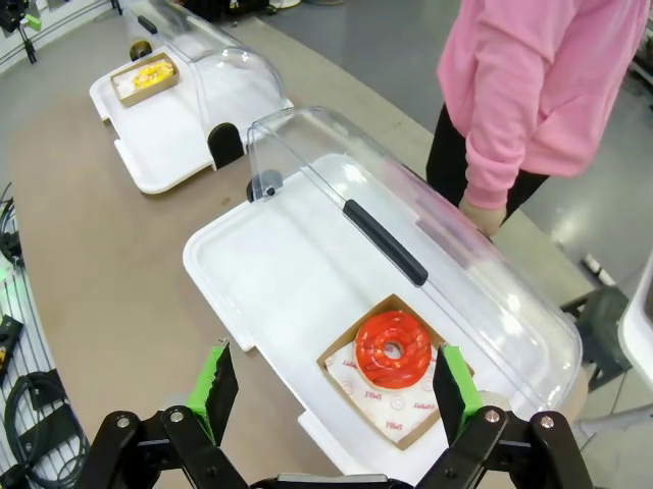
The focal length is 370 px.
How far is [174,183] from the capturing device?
1.762 ft

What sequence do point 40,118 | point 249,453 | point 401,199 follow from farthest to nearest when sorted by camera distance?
point 40,118
point 249,453
point 401,199

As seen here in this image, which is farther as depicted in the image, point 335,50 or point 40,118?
point 335,50

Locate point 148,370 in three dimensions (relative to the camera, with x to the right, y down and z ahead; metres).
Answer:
(-0.230, 0.152, 0.421)

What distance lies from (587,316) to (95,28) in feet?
10.84

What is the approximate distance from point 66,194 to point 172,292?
0.32 meters

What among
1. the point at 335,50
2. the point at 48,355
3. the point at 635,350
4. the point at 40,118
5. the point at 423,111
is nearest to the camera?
the point at 635,350

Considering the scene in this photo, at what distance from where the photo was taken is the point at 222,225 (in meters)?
0.50

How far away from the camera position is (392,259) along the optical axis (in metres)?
0.29

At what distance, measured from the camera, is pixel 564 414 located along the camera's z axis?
405mm

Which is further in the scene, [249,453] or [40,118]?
[40,118]

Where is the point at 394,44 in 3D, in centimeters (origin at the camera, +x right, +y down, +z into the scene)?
(48.8, -151.7, 237.4)

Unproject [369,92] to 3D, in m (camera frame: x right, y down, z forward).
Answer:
(0.255, -0.961, 2.069)

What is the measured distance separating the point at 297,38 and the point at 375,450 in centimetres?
266.9

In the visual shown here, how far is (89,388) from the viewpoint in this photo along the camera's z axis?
0.40m

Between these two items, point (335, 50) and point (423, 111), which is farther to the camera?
point (335, 50)

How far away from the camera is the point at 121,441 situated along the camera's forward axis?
0.08 metres

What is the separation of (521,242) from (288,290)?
1499mm

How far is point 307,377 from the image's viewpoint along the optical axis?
1.386 ft

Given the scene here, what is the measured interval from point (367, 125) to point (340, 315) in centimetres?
166.4

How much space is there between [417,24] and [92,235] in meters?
2.97

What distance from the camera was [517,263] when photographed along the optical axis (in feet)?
5.11

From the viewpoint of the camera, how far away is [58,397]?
0.50m
